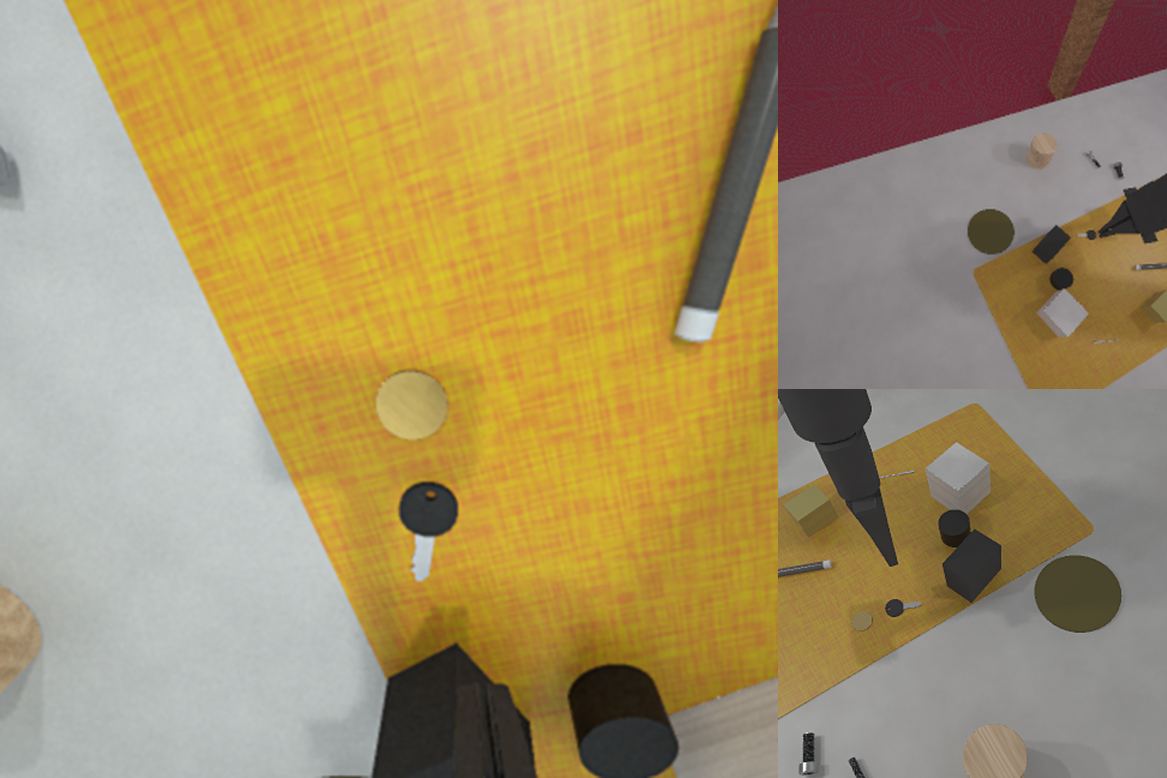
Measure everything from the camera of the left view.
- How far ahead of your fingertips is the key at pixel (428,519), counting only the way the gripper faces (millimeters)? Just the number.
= 67
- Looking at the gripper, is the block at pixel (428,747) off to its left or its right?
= left
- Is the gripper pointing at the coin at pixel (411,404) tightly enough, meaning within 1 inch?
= No.
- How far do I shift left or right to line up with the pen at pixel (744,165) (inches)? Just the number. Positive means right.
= 2.7
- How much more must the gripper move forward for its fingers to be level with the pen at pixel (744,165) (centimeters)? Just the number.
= 5.3
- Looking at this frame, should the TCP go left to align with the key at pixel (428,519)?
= Yes.
